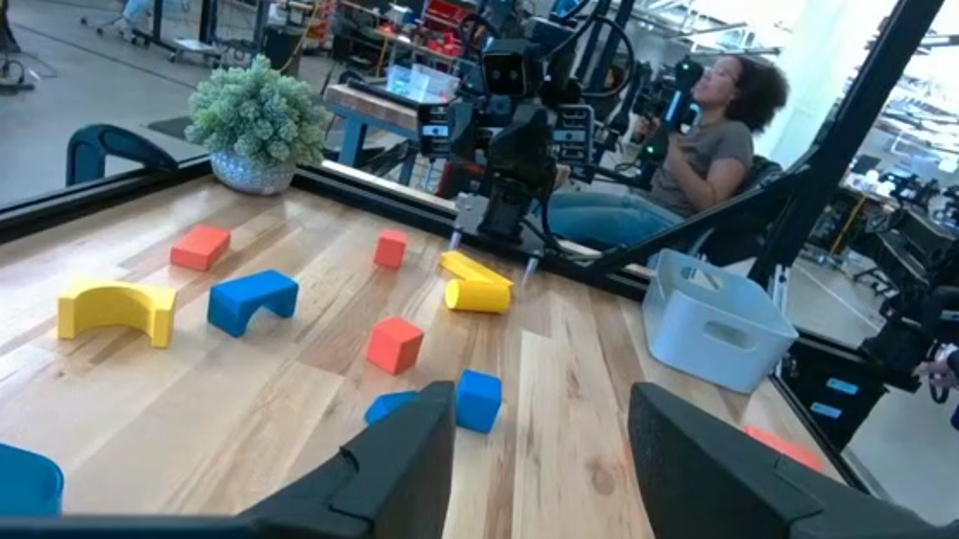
If I nudge the blue block at (266, 290) away from the yellow arch at (97, 302), which way does it travel in the photo, left or right?
=> right
Which piece, right or left, would the yellow arch at (97, 302) land in if the picture were sliced top to bottom at a point between the blue block at (266, 290) and the yellow arch at (97, 302)?
=> left
